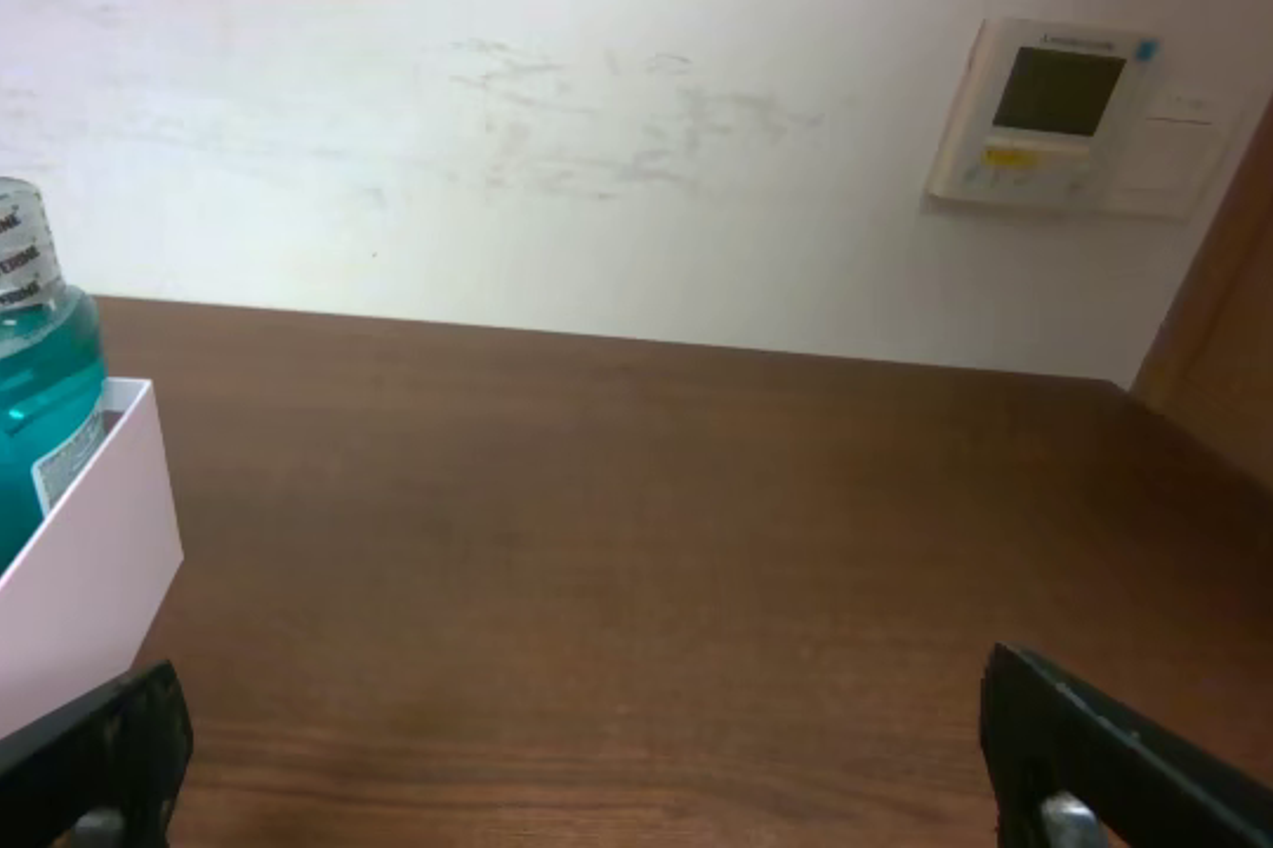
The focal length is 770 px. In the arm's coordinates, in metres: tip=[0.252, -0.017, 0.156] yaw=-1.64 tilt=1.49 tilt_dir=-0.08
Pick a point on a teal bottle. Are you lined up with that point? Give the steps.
Teal bottle: pixel (12, 373)
Where the gripper would land, going straight down: below the image
Offset right in the image ≈ -0.162 m
Offset up in the image ≈ 0.143 m
Image right, in the arm's axes = (cos(yaw), sin(yaw)) = (cos(-1.64), sin(-1.64)) = (-0.069, -0.998)
Image up, in the arm's axes = (-sin(yaw), cos(yaw)) = (0.998, -0.069)
Move = offset right · image right + offset up · image up = -0.162 · (-0.069, -0.998) + 0.143 · (0.998, -0.069) = (0.154, 0.152) m
Goal = tip + move = (0.252, -0.017) + (0.154, 0.152) = (0.406, 0.135) m
Length of the move = √(0.154² + 0.152²) = 0.216 m
Lined up (within 0.02 m)? 0.216 ≥ 0.02, so no
